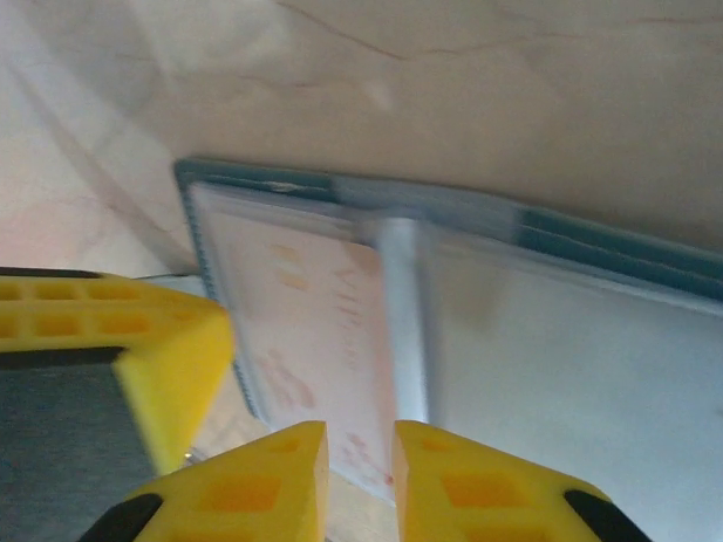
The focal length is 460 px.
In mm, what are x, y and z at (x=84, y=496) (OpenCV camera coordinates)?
(-56, 45, 90)

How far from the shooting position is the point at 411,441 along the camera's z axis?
7.9cm

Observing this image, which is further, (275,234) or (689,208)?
(275,234)

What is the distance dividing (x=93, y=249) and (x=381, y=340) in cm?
15.9

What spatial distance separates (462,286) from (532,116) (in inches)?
1.31

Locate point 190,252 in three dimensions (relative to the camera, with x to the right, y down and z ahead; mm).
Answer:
(-58, -6, 156)

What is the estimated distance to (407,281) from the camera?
96 mm

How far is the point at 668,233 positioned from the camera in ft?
0.238

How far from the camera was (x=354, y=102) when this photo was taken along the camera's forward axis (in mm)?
92

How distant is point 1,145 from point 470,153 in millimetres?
220

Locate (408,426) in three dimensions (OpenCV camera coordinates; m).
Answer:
(0.009, 0.029, 0.085)

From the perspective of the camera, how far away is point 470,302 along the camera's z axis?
92 millimetres

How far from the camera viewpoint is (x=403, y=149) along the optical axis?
0.091 metres

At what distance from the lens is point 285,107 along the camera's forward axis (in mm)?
103

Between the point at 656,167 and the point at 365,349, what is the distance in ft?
0.227

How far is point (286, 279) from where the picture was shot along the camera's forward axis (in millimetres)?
115

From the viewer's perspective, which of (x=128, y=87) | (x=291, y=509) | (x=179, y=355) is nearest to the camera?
(x=291, y=509)

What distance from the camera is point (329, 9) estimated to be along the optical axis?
8.6 centimetres

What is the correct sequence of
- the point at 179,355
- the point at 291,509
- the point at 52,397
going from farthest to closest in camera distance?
the point at 179,355
the point at 52,397
the point at 291,509

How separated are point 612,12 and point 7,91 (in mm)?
207

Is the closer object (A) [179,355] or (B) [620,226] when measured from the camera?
(B) [620,226]

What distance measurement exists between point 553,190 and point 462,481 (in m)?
0.050
